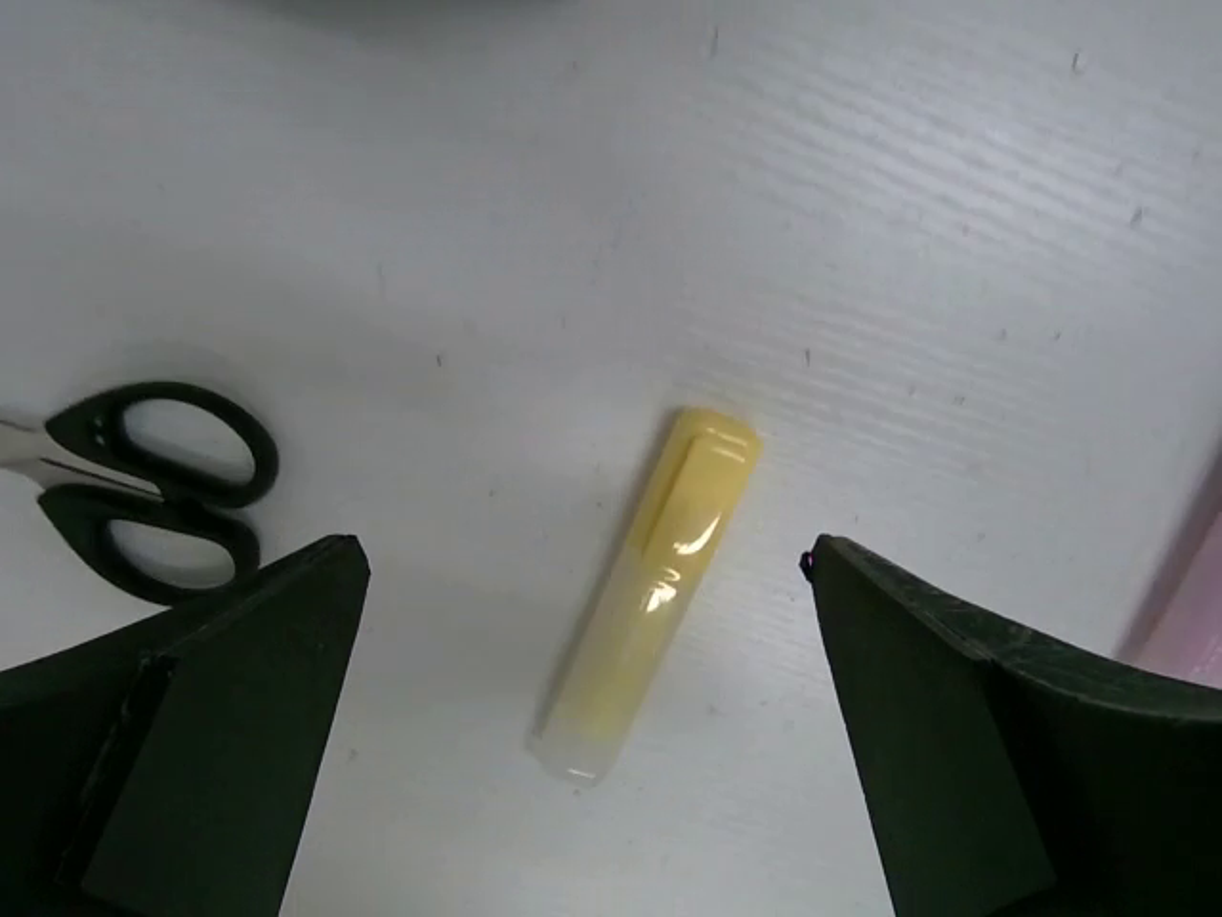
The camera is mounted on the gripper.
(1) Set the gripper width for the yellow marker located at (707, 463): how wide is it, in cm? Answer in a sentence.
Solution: To fit around the yellow marker located at (707, 463), the fingers should spread 2.4 centimeters.
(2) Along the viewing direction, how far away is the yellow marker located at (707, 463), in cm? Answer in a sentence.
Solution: The depth of the yellow marker located at (707, 463) is 19.3 centimeters.
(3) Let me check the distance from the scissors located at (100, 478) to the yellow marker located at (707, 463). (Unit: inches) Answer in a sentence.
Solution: Measured in 3D, the distance from the scissors located at (100, 478) to the yellow marker located at (707, 463) is 6.6 inches.
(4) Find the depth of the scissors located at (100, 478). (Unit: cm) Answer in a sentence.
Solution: The estimated depth of the scissors located at (100, 478) from the camera is 20.5 centimeters.
